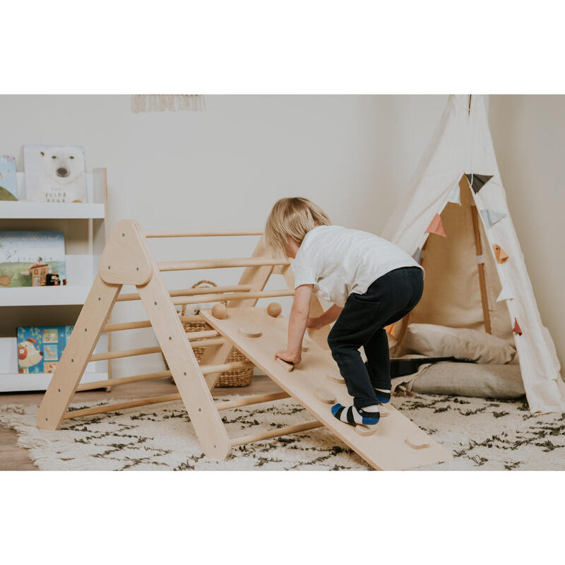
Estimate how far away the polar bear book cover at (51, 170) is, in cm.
290.2
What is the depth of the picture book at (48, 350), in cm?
292.0
